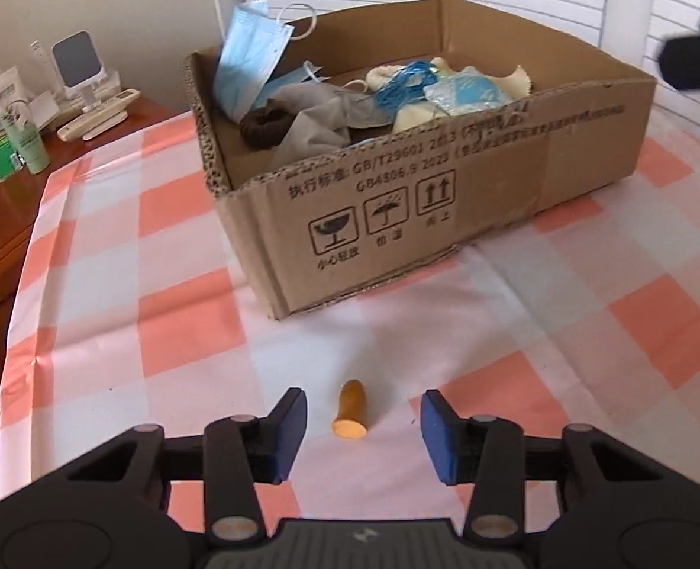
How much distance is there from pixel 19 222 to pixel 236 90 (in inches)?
12.76

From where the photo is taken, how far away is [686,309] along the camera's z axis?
0.179 m

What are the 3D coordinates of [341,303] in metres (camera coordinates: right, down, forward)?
(-0.004, 0.009, 0.208)

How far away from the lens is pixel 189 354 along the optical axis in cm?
19.7

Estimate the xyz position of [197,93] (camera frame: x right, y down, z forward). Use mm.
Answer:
(-94, -116, 241)

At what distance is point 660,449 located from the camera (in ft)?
0.451

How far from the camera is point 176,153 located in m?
0.328

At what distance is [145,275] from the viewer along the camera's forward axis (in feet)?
0.775

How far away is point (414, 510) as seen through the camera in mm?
142

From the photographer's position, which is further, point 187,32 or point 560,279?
point 187,32

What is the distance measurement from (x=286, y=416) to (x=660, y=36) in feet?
1.559

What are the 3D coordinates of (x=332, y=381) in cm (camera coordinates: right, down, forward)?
(-0.8, 4.0, 18.1)

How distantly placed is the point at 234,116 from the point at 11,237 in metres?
0.313

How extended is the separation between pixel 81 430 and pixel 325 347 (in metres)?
0.125

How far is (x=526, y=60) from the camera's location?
0.297m

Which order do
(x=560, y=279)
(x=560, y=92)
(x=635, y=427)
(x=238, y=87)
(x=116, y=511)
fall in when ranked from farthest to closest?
(x=238, y=87)
(x=560, y=279)
(x=560, y=92)
(x=635, y=427)
(x=116, y=511)

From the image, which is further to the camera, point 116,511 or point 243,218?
point 243,218

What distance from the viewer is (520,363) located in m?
0.176

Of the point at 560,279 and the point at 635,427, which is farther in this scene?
the point at 560,279

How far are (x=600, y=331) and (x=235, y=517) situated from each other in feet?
0.590

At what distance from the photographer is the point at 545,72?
0.928 ft

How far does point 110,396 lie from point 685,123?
54.0 centimetres

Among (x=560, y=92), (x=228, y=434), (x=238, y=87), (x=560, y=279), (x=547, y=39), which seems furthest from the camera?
(x=238, y=87)
